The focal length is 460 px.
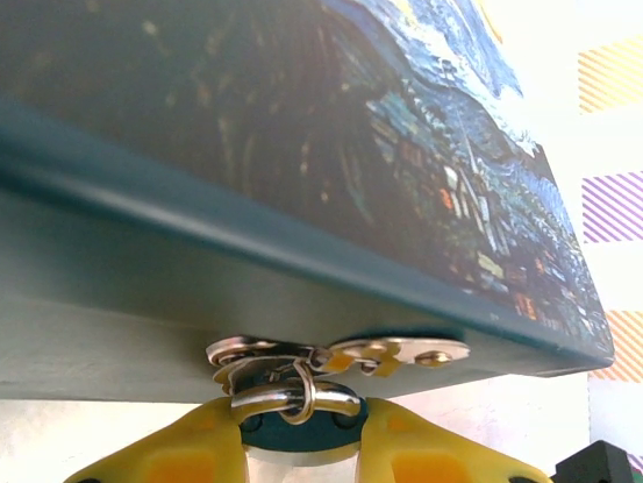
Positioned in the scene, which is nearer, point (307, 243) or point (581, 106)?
point (307, 243)

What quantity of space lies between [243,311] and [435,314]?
0.092 ft

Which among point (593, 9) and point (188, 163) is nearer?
point (188, 163)

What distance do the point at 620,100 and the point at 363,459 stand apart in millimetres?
707

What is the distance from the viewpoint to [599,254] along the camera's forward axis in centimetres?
61.5

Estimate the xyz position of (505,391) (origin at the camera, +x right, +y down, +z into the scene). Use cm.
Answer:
(13.8, 11.3, 34.5)

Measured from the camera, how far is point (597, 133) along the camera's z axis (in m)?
0.632

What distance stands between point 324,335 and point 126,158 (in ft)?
0.139

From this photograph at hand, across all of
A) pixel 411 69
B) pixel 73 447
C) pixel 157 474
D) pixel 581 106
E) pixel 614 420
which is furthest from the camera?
pixel 581 106

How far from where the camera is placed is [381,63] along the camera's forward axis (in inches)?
3.21

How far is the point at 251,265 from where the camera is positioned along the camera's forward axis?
0.156 ft

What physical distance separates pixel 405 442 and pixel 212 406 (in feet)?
0.119

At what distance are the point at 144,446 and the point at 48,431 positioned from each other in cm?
6.2

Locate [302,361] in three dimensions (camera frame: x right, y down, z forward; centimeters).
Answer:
(-0.3, 2.2, 8.2)

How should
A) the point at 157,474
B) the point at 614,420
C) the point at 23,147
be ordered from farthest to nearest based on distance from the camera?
1. the point at 614,420
2. the point at 157,474
3. the point at 23,147

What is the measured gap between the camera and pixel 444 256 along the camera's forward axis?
7.2 centimetres

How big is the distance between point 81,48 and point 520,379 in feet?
1.315

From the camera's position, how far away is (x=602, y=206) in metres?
0.618

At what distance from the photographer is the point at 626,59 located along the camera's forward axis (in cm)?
62.0

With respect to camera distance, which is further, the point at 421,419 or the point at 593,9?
the point at 593,9

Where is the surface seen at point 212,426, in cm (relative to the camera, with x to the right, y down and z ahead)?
(-1.9, 3.2, 7.7)

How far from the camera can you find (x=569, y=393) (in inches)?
18.81

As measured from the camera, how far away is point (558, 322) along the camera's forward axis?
0.321 ft
